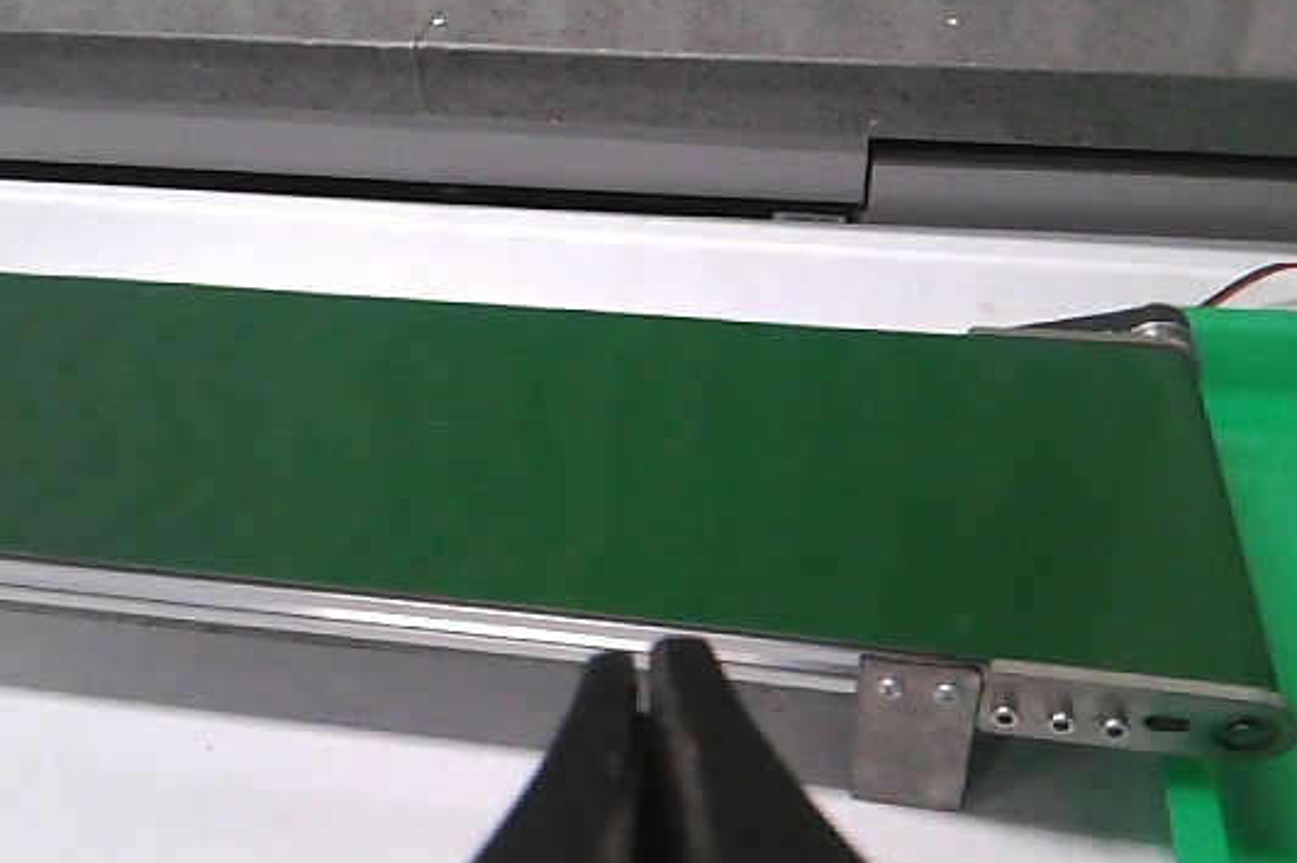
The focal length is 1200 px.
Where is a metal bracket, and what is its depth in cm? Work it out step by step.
Position in the image: (917, 705)
Edges: (857, 724), (971, 738)
Size in the image = √((971 - 857)² + (738 - 724)²) = 115 px
Actual size ≈ 3.3 cm
Depth = focal length · actual size / size in the image = 1200 · 3.3 / 115 = 34.4 cm
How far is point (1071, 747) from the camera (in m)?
0.393
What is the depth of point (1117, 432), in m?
0.401
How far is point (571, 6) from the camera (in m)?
0.632
